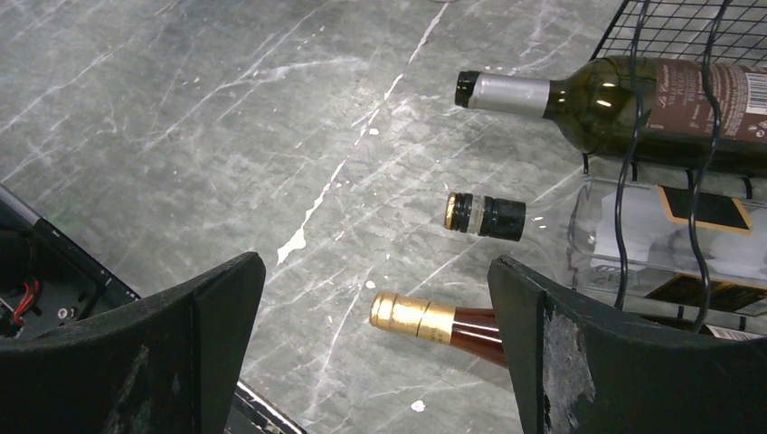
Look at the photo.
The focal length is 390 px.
In the gripper's forward direction, the gap from the tips to the wine bottle near (587,101) measures 160 millimetres.
In the left-right direction, the wine bottle near (587,101) is displaced from the claw by 146 millimetres right.
